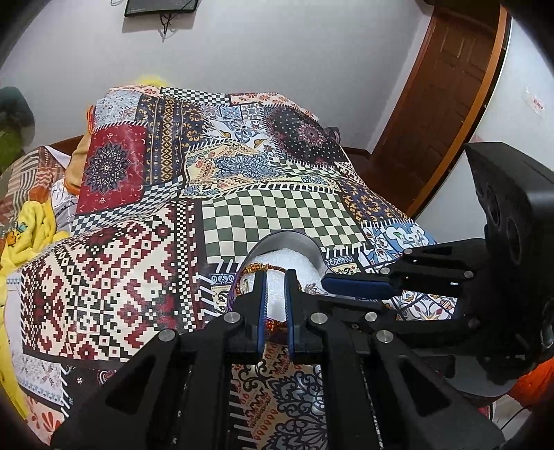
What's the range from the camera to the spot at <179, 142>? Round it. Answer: 41 cm.
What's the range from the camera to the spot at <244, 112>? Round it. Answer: 60 cm.
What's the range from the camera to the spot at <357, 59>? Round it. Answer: 121 cm.
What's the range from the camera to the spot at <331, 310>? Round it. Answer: 12 cm.
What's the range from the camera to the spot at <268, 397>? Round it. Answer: 11 cm.
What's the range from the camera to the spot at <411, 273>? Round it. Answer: 12 cm.
